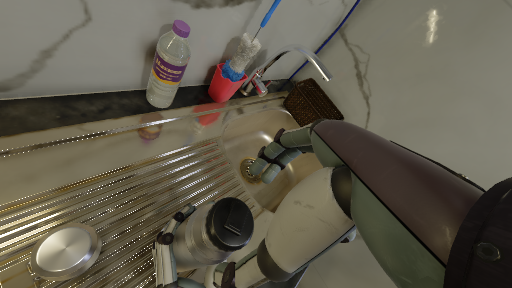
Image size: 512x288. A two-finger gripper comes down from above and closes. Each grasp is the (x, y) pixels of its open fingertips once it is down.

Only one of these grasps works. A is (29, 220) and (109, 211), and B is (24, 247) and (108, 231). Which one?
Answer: B

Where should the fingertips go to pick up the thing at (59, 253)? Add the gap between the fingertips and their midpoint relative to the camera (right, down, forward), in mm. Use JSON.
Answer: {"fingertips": [[29, 286], [101, 223]], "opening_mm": 87, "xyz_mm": [-252, 145, 258]}

